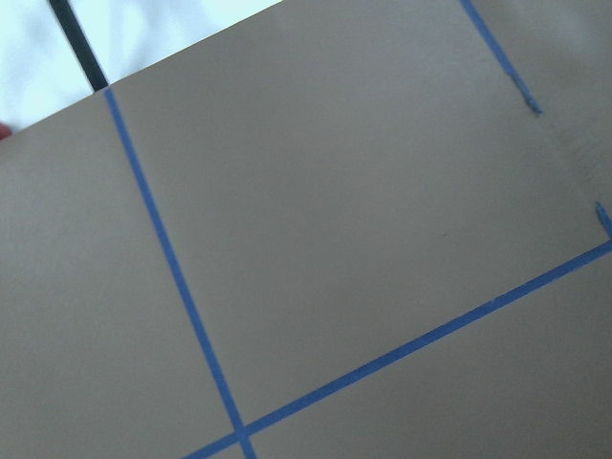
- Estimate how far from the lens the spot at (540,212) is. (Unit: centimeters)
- Somewhere near 44 centimeters.
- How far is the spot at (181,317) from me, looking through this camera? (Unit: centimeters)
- Somewhere near 45 centimeters.
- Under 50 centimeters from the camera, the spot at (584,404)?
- Yep
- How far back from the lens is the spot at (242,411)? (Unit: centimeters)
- The spot at (242,411) sits about 43 centimeters away.
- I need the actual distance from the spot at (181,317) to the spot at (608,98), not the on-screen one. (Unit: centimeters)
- Around 49 centimeters.
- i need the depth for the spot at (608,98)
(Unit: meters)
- The camera is 0.45 meters from the spot at (608,98).
